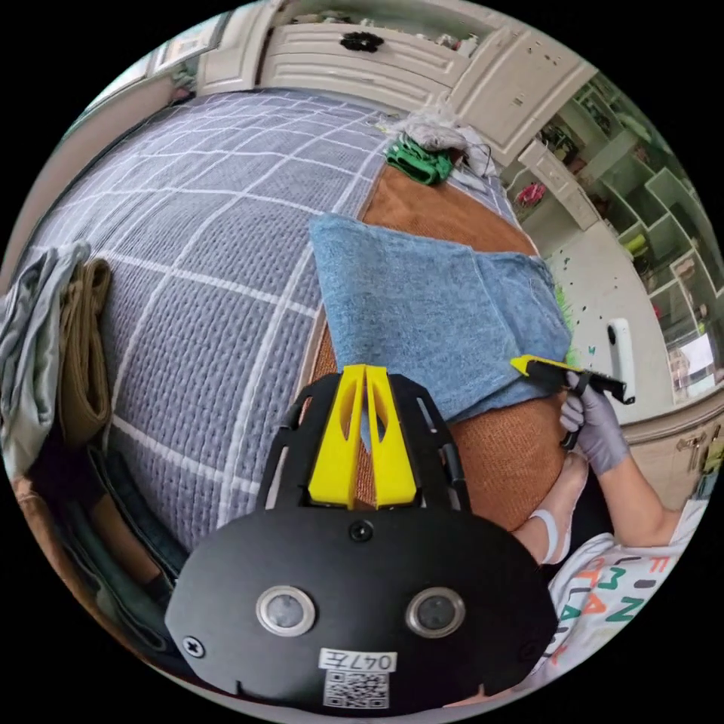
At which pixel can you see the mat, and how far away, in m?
[498, 460], 0.481 m

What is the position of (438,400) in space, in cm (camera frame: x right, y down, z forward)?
(16.3, 6.8, 44.9)

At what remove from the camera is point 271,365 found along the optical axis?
0.379m

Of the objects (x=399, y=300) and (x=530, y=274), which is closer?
(x=399, y=300)

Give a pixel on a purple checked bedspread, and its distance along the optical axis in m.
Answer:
[196, 249], 0.387 m

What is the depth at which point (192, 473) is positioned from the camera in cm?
27.2

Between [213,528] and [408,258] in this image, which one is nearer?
[213,528]

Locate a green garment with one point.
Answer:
(414, 160)

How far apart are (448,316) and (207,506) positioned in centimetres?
69.4

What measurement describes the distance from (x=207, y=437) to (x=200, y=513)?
0.475 feet

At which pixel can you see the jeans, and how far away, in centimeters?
(430, 309), 52.9 centimeters

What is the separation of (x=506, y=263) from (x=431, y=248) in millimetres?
453

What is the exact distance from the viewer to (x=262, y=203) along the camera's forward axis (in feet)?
1.615

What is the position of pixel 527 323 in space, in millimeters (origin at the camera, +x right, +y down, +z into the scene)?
(641, -178, 682)

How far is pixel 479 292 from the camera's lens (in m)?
0.628

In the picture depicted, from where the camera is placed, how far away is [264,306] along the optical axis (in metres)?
0.403

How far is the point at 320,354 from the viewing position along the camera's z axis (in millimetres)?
416

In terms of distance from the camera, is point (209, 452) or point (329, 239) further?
point (329, 239)

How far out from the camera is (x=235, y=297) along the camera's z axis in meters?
0.387

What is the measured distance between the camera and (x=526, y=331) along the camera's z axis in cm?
66.6

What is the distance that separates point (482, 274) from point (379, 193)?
505 millimetres
